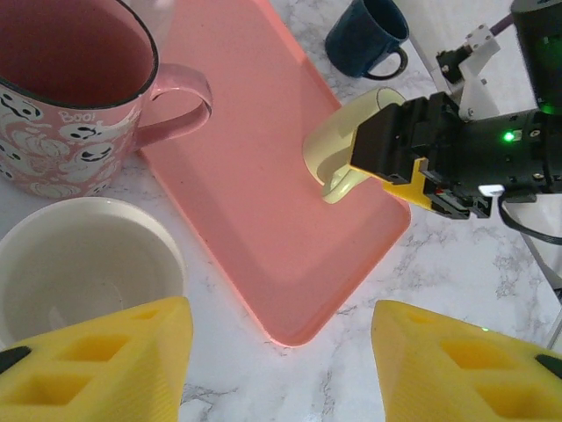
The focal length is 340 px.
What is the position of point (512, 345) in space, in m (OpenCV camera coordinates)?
(0.046, 0.027, 0.067)

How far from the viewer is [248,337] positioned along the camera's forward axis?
11.11 inches

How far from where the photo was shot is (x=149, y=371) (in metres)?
0.068

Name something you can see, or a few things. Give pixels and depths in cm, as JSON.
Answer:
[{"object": "pink tray", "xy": [263, 220], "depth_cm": 33.0}, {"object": "pale green mug", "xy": [338, 145], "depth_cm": 34.7}]

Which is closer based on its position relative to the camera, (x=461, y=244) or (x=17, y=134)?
(x=17, y=134)

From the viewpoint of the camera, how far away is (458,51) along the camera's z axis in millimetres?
274

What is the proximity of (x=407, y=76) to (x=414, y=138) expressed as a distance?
428 millimetres

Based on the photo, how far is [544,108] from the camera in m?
0.191

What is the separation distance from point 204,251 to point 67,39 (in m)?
0.174

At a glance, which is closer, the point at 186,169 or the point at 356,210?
the point at 186,169

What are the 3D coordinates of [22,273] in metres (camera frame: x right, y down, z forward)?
(-0.124, 0.031, 0.163)

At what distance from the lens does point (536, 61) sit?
174mm

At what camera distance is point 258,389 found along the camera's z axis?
27.1 centimetres

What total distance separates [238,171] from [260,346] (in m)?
0.161

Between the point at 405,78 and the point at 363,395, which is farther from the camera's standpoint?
the point at 405,78

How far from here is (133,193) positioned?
0.276 m

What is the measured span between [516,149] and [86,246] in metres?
0.264

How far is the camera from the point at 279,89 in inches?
16.21
